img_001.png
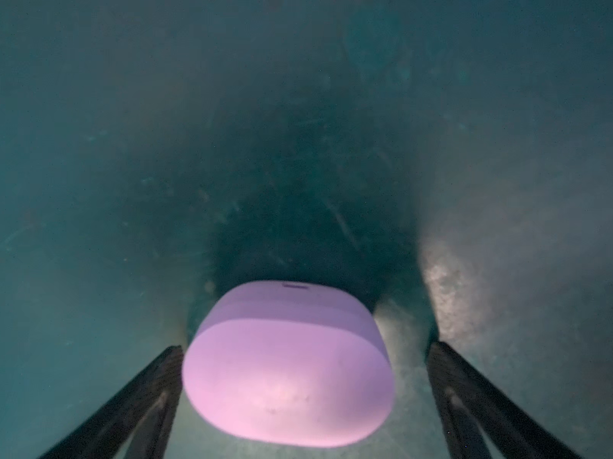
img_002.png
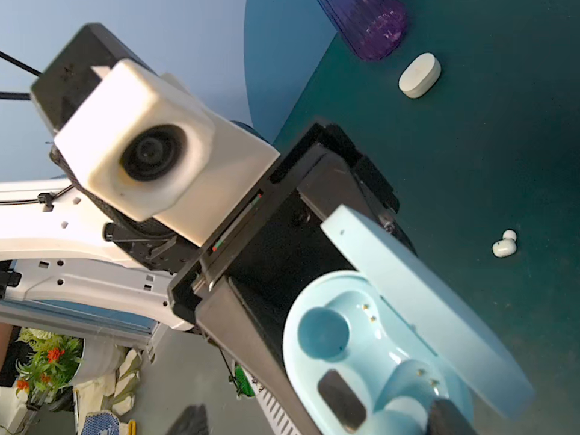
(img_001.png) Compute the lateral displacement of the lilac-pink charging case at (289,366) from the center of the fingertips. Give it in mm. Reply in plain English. 8 mm left or so.
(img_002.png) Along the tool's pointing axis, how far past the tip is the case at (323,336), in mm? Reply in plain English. 25 mm along the approach axis.
